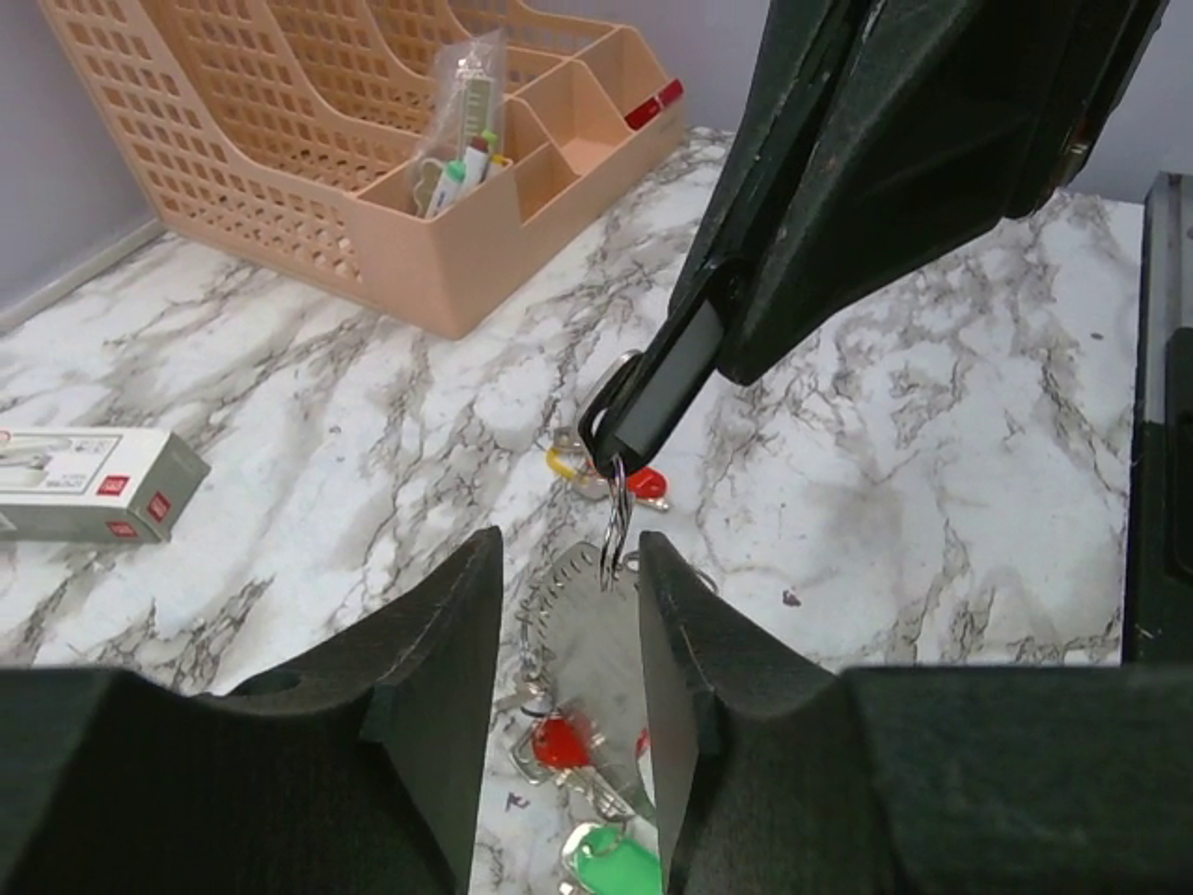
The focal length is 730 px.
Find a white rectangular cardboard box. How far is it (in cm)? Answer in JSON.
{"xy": [105, 485], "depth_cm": 36.6}
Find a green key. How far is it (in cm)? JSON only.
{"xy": [610, 866], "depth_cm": 26.9}
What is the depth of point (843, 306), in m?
0.150
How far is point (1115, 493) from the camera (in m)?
0.377
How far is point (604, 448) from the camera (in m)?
0.129
